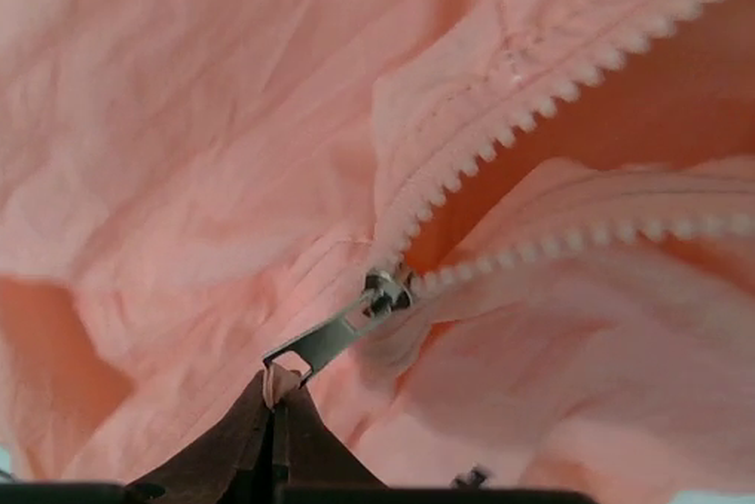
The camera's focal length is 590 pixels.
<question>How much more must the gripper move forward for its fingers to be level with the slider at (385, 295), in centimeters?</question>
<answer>2.2</answer>
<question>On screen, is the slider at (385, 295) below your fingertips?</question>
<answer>no</answer>
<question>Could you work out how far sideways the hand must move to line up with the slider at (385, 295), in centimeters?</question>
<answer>right: 2.8</answer>
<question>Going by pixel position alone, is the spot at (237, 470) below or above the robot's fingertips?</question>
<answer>below</answer>
